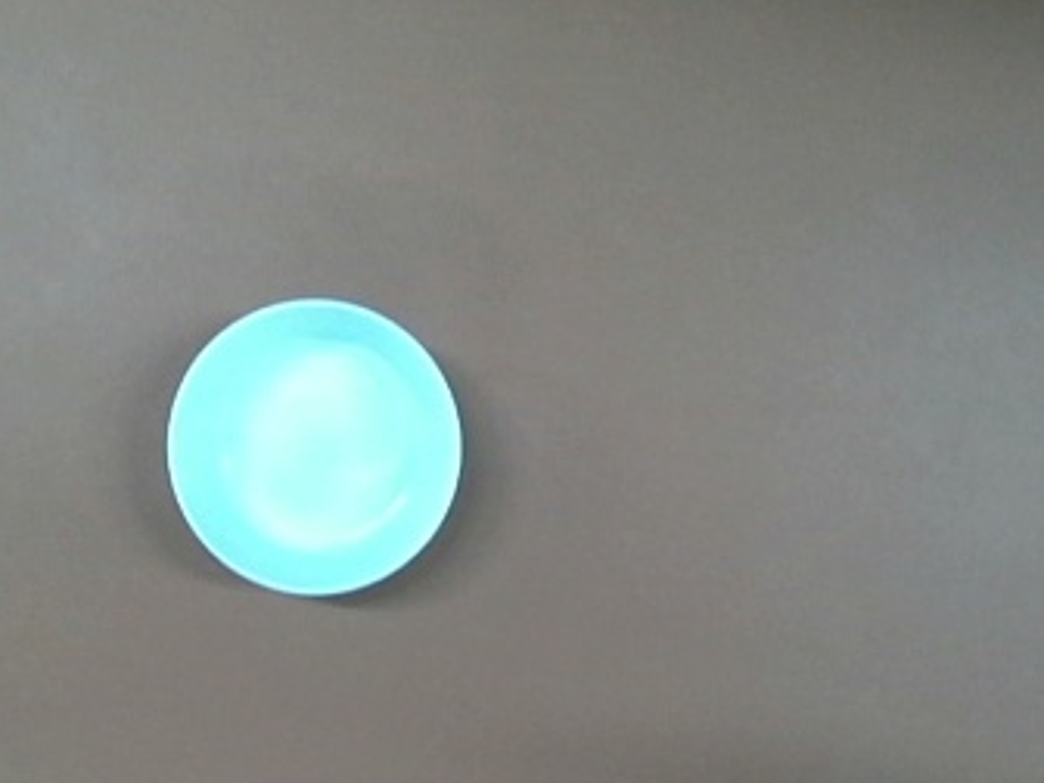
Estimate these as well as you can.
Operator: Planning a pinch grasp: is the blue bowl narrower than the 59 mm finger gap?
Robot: no
